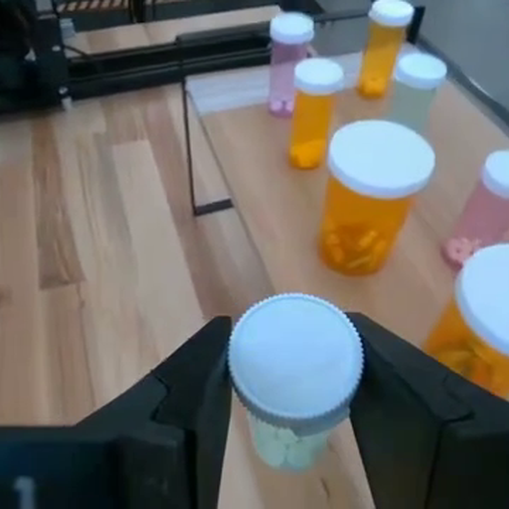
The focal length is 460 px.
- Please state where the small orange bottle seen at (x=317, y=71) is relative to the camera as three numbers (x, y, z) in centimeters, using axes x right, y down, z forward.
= (4.1, -10.1, 24.6)
